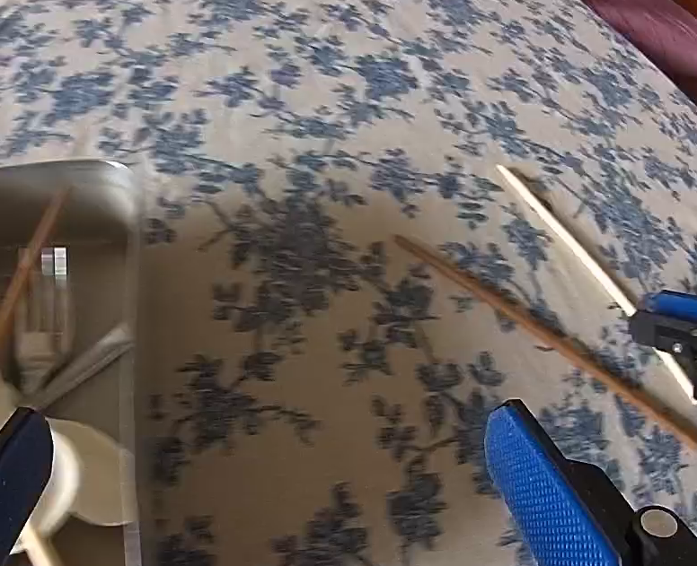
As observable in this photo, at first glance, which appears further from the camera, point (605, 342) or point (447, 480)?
point (605, 342)

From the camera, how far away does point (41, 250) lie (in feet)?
0.703

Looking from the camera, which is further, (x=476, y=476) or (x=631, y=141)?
(x=631, y=141)

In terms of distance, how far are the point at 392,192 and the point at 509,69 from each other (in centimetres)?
21.5

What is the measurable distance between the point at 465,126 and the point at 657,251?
16.0cm

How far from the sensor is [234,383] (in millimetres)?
231

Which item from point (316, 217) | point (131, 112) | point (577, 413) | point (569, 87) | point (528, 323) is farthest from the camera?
point (569, 87)

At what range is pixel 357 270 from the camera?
0.279 m

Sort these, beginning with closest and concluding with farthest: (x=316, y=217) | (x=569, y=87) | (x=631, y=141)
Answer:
(x=316, y=217)
(x=631, y=141)
(x=569, y=87)

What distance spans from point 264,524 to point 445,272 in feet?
0.511

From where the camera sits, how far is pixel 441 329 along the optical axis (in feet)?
0.867

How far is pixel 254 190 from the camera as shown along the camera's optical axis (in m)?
0.306

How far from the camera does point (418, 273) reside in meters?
0.284

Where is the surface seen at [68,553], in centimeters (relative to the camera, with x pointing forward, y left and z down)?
(17.2, 10.2, 10.5)

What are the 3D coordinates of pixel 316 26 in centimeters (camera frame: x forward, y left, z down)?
(44.6, 2.3, -22.4)

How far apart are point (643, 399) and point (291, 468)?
17.9cm

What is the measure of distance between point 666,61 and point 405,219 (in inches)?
33.65

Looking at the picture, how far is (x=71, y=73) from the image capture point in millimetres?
363

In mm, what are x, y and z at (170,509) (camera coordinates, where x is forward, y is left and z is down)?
(192, 66, 88)

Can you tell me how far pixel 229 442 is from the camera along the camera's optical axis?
0.702 feet

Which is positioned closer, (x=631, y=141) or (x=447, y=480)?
(x=447, y=480)

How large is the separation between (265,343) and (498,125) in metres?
0.247

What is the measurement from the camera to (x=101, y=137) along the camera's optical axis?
12.55 inches
